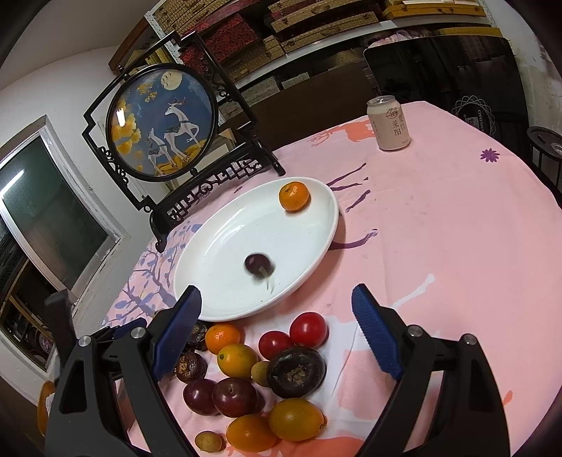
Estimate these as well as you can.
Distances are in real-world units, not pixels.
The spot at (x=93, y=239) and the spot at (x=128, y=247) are 273 millimetres apart.
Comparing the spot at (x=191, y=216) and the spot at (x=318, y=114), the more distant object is the spot at (x=318, y=114).
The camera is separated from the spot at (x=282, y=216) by 329 millimetres.
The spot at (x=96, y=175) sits 1006 millimetres from the camera.
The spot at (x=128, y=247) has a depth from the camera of 1180 millimetres.
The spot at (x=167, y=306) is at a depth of 311 millimetres.
